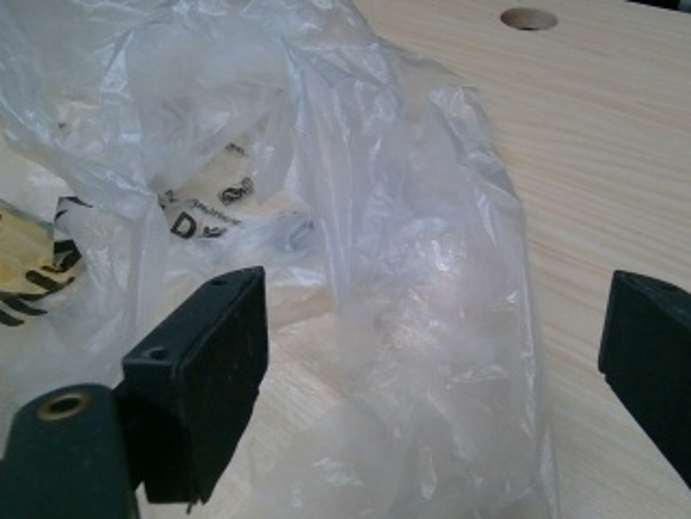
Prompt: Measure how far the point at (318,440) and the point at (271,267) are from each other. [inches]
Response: 3.4

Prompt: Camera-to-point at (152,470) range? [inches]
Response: 2.8

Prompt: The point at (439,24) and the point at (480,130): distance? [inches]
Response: 7.8

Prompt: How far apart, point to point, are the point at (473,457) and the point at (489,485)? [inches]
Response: 0.4

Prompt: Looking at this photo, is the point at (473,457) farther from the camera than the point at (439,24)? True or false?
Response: false

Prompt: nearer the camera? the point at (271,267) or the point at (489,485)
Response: point at (489,485)

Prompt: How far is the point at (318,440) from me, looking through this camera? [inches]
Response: 6.6

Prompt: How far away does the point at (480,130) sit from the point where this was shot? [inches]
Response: 9.8

